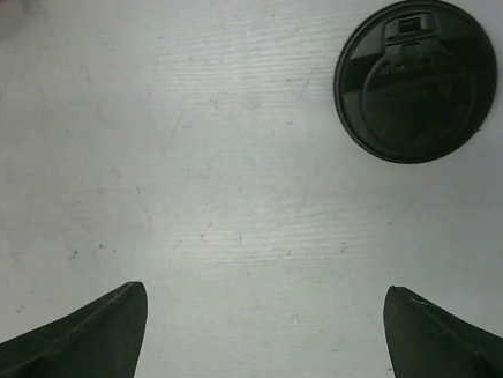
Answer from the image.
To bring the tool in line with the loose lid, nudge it right.
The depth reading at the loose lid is 248 mm.
